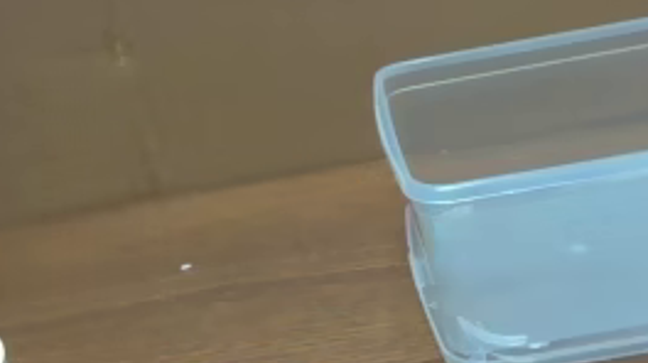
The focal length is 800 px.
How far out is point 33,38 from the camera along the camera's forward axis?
596 millimetres

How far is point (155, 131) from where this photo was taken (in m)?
0.629

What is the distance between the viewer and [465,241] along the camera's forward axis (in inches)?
13.59

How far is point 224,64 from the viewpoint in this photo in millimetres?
605

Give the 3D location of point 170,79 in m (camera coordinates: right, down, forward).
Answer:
(-0.116, -0.077, 0.611)

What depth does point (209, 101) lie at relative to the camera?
2.027 feet

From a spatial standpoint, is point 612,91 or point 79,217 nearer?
point 612,91

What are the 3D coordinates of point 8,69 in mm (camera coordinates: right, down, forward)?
(-236, -84, 606)

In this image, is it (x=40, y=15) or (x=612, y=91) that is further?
(x=40, y=15)

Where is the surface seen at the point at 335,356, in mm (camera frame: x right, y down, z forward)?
(6, 92, 416)

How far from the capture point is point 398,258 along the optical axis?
496mm

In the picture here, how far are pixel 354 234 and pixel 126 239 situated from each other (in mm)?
177

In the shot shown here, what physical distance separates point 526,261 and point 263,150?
32.2 cm

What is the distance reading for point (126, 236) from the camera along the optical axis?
597 millimetres

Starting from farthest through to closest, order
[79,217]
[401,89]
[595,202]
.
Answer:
[79,217], [401,89], [595,202]

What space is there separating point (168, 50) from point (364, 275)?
23.9 centimetres

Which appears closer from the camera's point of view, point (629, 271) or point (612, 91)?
point (629, 271)

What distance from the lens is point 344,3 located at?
0.586 m

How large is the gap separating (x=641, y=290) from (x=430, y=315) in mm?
111

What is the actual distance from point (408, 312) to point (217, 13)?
0.275 meters

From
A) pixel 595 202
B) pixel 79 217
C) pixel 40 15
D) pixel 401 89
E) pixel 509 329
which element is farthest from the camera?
pixel 79 217

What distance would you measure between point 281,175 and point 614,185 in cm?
35.0

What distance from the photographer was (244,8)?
587 mm
